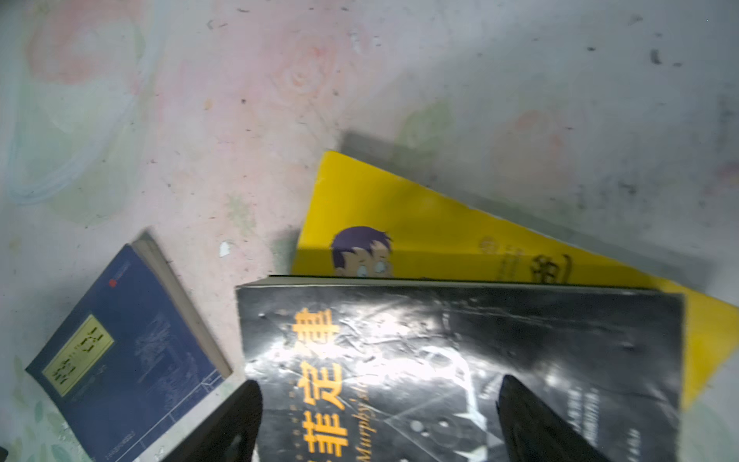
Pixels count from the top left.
- Estimate depth: the spot at pixel (604, 76). [centimeters] Don't use digits.
- thirteen centimetres
- Estimate depth: the bright yellow book at (420, 223). [centimeters] Don't use digits.
- fifteen centimetres
- Estimate depth: the spot at pixel (562, 442). [centimeters] Don't use digits.
- six centimetres
- Estimate depth: the spot at pixel (221, 332). [centimeters] Don't use digits.
- twenty-two centimetres
- Estimate depth: the spot at pixel (519, 383). [centimeters] Don't use digits.
- eight centimetres
- Estimate depth: the spot at pixel (582, 237). [centimeters] Don't use digits.
- fourteen centimetres
